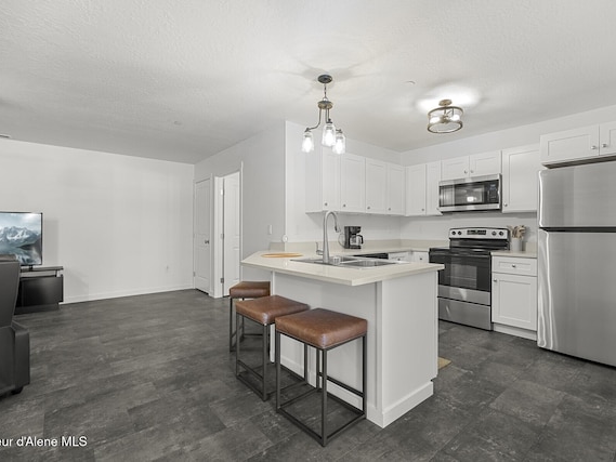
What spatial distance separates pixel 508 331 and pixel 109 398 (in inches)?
150

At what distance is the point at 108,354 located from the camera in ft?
10.1

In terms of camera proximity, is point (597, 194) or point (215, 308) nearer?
point (597, 194)

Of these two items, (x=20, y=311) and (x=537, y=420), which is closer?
(x=537, y=420)

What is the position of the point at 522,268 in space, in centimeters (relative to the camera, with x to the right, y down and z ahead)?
(229, 40, 331)

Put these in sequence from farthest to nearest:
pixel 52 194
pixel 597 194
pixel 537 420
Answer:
pixel 52 194
pixel 597 194
pixel 537 420

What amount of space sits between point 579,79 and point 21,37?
4.25 meters

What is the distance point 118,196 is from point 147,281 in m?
1.58

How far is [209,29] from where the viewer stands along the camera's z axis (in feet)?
6.88

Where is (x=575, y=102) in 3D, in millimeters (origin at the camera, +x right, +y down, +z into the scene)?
(2707, -1304, 3109)

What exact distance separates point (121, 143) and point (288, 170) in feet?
9.15

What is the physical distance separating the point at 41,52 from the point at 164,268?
427 centimetres

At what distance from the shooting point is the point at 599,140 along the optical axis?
2804 millimetres

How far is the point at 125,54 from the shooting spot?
2.42 m

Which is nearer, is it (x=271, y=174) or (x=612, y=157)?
(x=612, y=157)

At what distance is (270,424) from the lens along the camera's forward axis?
1.92 m

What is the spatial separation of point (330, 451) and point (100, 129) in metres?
4.48

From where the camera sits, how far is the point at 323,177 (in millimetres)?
3823

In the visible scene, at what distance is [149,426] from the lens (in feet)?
6.38

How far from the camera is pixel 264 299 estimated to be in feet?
8.12

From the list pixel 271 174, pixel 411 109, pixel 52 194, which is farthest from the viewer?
pixel 52 194

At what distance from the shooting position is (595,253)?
106 inches

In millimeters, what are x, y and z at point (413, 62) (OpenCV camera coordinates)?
(817, -1309, 2440)
